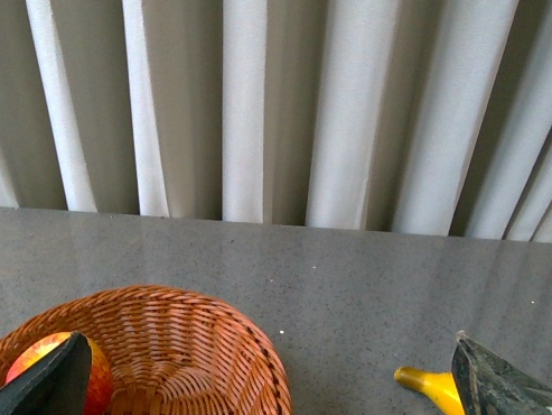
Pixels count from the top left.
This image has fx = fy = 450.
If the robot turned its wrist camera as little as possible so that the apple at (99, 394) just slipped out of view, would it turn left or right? Right.
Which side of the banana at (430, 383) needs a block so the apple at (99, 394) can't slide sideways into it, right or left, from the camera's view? Left.
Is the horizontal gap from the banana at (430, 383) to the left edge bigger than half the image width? Yes.
